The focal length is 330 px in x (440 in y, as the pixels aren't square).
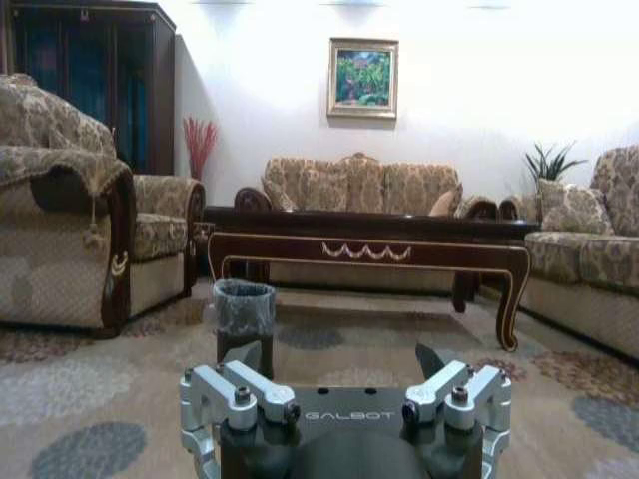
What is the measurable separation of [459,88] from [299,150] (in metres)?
1.81

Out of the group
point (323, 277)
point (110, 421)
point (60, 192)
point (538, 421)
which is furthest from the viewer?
point (323, 277)

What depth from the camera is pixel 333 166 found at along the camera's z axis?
3.33 m

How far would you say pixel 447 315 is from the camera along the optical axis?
2.18 metres

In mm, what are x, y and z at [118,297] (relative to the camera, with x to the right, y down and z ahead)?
(-1002, 200, 1545)

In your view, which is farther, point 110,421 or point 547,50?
point 547,50

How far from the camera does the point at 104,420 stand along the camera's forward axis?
3.093 ft

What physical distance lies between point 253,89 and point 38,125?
2175 millimetres

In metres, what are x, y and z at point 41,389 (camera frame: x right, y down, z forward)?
(-0.963, 0.375, 1.081)

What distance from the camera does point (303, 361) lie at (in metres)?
1.40

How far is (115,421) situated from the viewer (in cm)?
93.9

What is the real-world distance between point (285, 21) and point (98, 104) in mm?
2085

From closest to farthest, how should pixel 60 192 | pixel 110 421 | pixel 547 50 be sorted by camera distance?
pixel 110 421
pixel 60 192
pixel 547 50

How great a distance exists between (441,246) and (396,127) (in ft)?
7.15

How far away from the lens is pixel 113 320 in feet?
5.00

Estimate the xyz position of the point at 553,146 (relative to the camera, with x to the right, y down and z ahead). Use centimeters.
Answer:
(243.6, -77.2, 344.3)

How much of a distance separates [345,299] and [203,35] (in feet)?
9.23

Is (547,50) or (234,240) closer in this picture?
(234,240)

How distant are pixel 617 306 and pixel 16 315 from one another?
2813 mm

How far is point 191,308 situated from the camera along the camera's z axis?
2046 mm

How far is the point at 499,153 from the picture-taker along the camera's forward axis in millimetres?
3490

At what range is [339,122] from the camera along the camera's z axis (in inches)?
140.75
